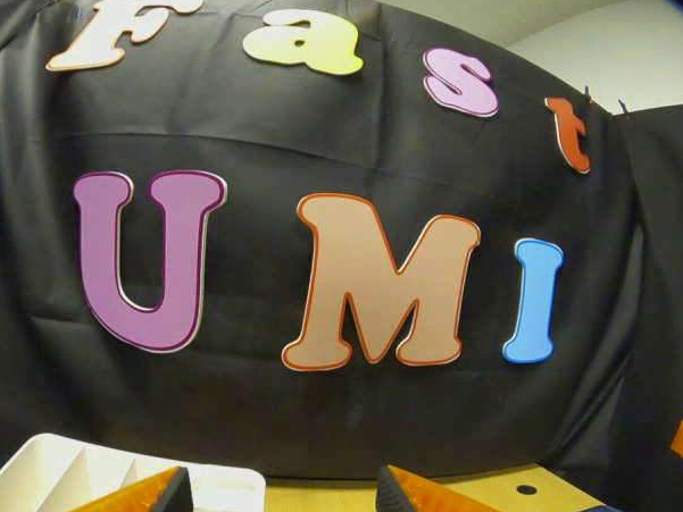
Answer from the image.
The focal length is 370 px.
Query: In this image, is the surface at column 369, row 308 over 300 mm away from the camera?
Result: yes
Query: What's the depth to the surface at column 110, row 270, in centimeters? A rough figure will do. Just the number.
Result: 47
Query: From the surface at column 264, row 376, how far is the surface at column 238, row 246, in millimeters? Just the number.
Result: 232
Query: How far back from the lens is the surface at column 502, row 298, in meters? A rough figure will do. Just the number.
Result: 0.63
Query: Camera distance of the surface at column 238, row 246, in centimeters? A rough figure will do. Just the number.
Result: 50
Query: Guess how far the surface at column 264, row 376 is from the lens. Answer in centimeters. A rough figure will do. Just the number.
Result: 53
